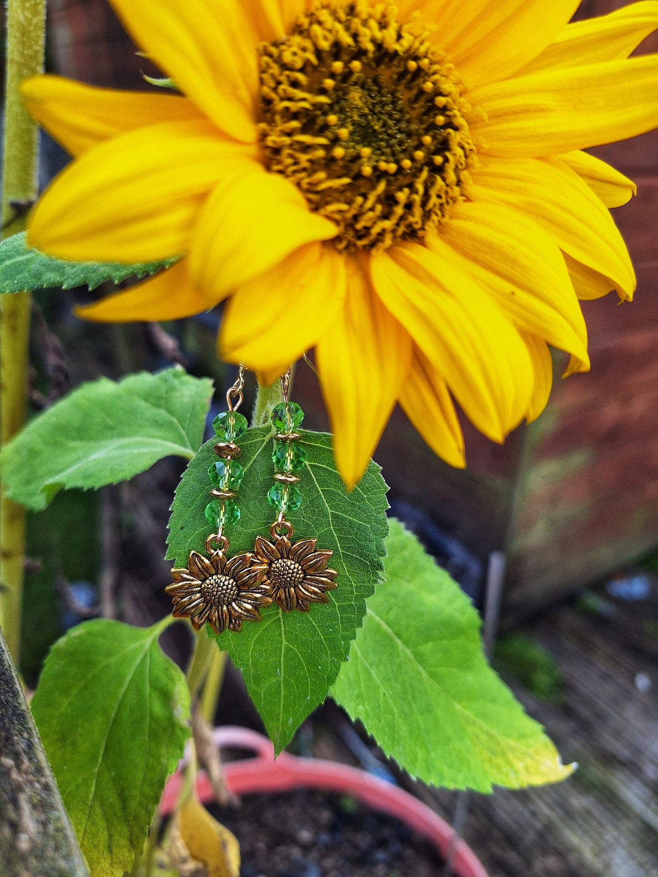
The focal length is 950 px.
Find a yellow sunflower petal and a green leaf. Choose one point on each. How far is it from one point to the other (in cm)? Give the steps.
Yellow sunflower petal: at (360, 372), depth ≈ 15.2 cm
Green leaf: at (327, 516), depth ≈ 18.9 cm
Gap across the image ≈ 2.7 cm
Depth gap = 18.9 − 15.2 = 3.7 cm
Total distance = √(gap across the image² + depth gap²) = √(2.7² + 3.7²) = 4.6 cm
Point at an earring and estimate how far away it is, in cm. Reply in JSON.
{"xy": [217, 571], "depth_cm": 18.1}
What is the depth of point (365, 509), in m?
0.185
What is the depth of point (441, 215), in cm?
17.4
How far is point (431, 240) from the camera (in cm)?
17.1
